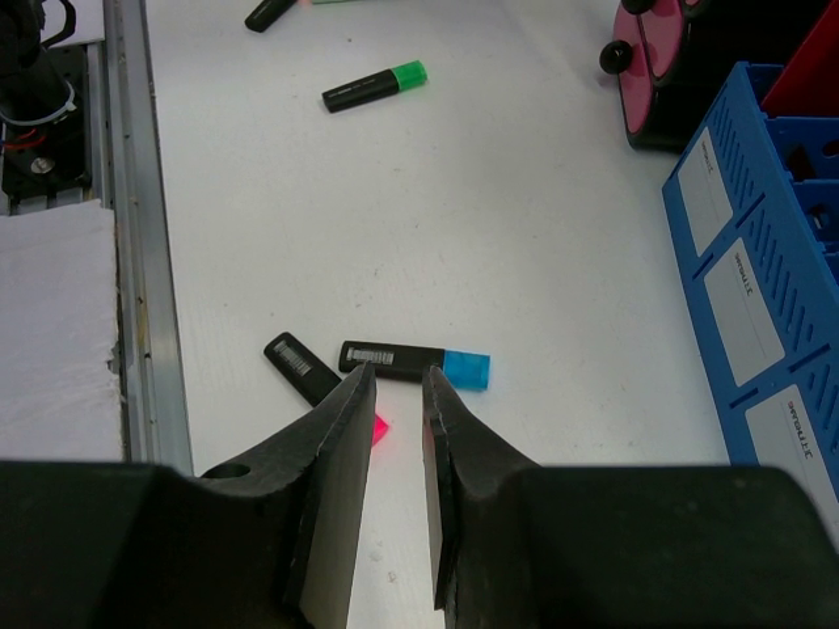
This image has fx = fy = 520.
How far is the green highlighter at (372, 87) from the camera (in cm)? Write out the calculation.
Actual span ≈ 10.6 cm
Endpoints: (326, 103), (425, 70)
Span in the image = √((425 − 326)² + (103 − 70)²) = 104 px
Distance = focal length × actual span ÷ span in the image = 520 × 10.6 ÷ 104 = 53.0 cm
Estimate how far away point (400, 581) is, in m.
0.30
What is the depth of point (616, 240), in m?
0.43
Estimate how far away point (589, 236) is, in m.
0.43
